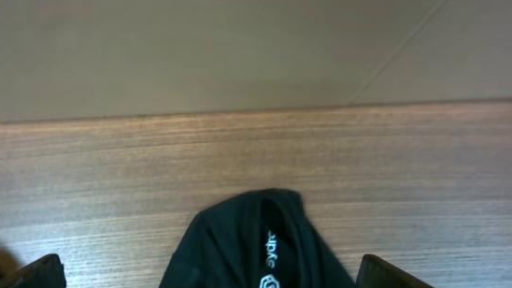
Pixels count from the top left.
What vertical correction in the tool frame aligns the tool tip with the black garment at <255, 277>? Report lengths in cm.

down: 12.2

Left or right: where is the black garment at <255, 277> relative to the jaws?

right

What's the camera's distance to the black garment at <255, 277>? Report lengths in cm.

24.9

